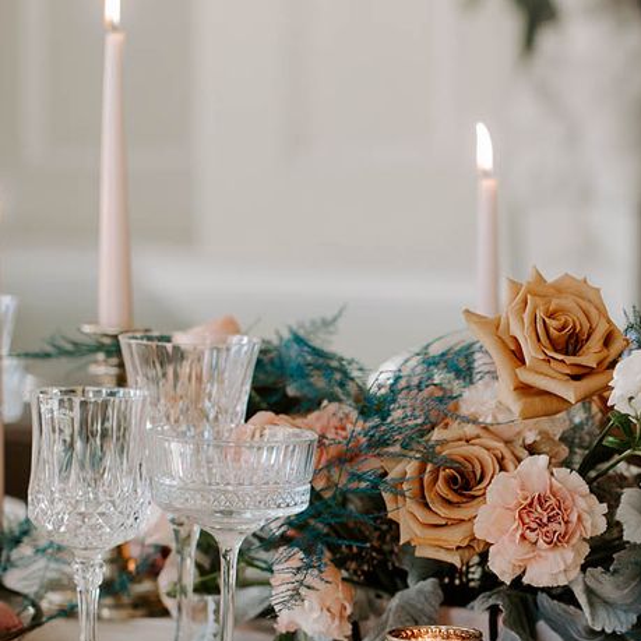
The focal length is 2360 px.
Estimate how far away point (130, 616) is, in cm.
145.2
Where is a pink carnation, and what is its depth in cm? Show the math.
Pixel: (539, 522)
Edges: (509, 581), (562, 468)
Span in pixels = sqrt((562 - 509)**2 + (581 - 468)**2) = 125 px
Actual span ~ 6.6 cm
Distance from the camera = focal length * actual span / span in pixels = 2360 * 6.6 / 125 = 124.6 cm
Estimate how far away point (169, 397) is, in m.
1.311
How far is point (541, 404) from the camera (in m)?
1.264
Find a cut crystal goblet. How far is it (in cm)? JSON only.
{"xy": [194, 412], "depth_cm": 131.1}
